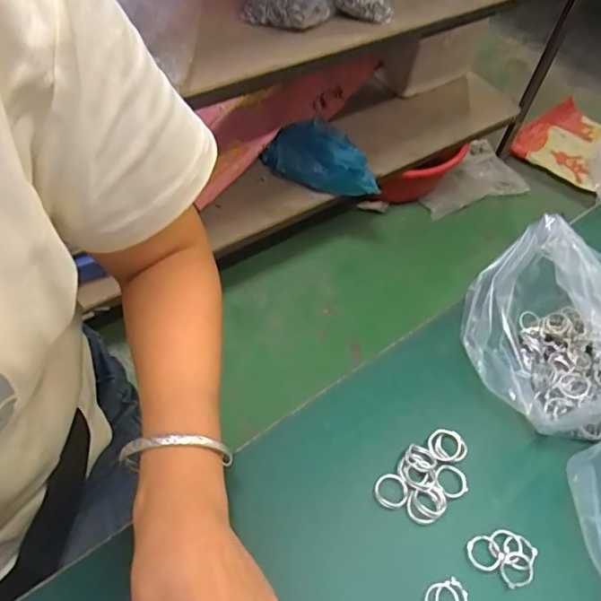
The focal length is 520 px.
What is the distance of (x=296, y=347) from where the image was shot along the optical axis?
122.6 centimetres

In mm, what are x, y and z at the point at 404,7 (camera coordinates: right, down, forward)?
(216, -611, 1086)

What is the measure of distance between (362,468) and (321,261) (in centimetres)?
101.3

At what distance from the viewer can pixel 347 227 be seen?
56.34 inches

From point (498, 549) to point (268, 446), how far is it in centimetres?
16.6

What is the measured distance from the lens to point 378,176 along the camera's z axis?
51.59 inches

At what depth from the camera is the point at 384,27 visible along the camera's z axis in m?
0.933

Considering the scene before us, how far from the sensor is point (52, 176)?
245mm

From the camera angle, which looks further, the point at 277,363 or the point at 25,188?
the point at 277,363

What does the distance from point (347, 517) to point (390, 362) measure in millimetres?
122

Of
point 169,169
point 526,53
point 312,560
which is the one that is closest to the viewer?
point 169,169

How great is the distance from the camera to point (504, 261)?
0.427m

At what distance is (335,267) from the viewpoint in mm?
1356

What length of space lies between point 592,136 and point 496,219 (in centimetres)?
48.7

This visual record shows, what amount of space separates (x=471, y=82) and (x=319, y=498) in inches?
56.77

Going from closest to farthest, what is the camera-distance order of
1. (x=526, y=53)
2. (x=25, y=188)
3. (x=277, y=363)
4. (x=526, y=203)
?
(x=25, y=188), (x=277, y=363), (x=526, y=203), (x=526, y=53)

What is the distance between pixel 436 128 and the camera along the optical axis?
131.2cm

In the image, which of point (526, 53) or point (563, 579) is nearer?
point (563, 579)

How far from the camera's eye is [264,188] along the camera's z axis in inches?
49.42

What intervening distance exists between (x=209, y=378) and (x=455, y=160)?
1198 millimetres

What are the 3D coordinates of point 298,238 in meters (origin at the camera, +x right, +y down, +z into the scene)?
(-0.006, -0.163, 1.365)

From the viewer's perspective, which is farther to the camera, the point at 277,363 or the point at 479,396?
the point at 277,363

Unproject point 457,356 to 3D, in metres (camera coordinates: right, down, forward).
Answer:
(0.127, 0.045, 0.421)
